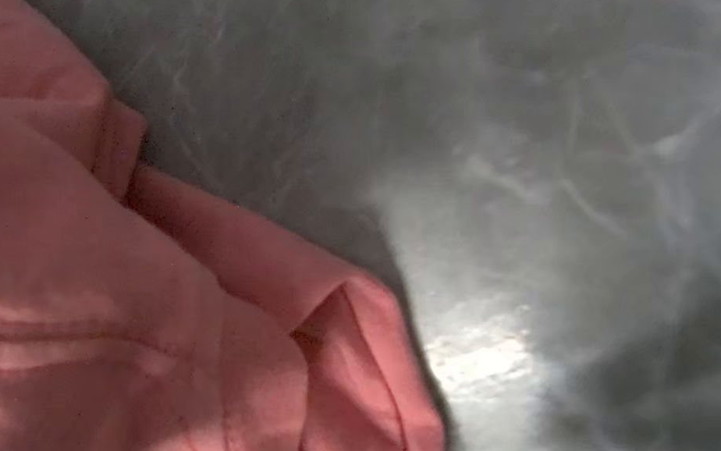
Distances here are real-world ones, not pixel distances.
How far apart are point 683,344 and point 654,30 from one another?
5.1 centimetres

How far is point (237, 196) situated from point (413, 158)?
0.144 feet

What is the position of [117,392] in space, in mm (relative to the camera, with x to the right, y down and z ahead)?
(-46, 30, 91)

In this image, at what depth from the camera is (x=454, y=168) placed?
109 millimetres

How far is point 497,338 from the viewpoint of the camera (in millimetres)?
116

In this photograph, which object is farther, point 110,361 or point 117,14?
point 117,14

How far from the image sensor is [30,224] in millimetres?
86

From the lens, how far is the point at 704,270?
0.101 m

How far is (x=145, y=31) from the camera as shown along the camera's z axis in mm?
123

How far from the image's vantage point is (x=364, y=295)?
0.119 metres

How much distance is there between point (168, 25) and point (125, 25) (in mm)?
13

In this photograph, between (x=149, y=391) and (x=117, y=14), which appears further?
(x=117, y=14)

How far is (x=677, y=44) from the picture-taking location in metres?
0.094

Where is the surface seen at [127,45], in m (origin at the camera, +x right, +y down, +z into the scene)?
(-0.058, -0.042, 0.126)

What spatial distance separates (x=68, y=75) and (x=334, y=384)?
0.306ft

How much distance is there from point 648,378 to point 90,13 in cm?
14.5

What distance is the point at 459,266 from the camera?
0.115 metres

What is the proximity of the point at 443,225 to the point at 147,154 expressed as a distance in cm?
7.8

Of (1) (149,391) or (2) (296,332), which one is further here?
(2) (296,332)

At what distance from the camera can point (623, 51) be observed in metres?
0.096

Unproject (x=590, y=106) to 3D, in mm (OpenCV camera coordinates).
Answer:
(37, -18, 100)
